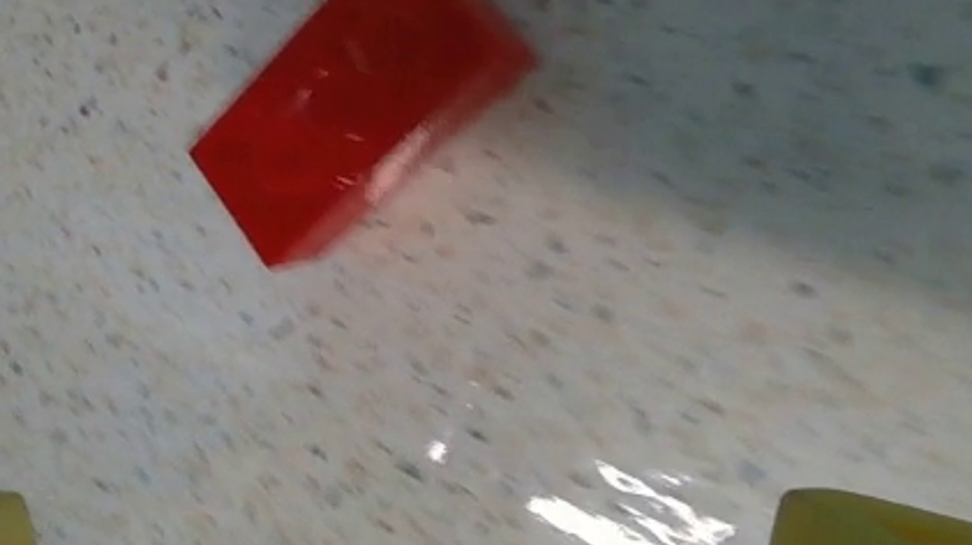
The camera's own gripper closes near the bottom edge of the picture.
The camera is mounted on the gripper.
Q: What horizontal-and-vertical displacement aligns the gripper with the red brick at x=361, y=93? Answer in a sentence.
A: The end effector points straight at the red brick at x=361, y=93 after shifting 0.6 centimeters to the left and 1.7 centimeters up.
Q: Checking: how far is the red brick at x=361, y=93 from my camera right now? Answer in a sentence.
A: Judging by eye, the red brick at x=361, y=93 is 16.5 centimeters from the camera.
